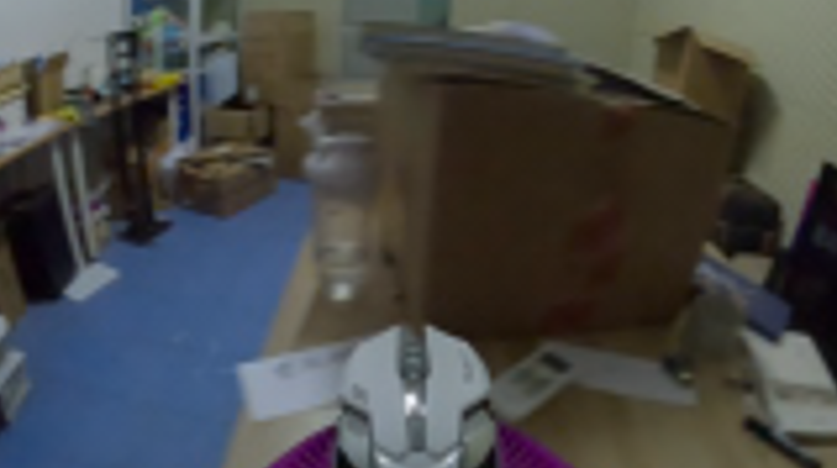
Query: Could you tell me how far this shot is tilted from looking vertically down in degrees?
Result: 64
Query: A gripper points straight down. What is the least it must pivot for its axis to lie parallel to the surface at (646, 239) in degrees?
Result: 0
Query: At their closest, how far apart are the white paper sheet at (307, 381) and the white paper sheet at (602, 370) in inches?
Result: 9.6
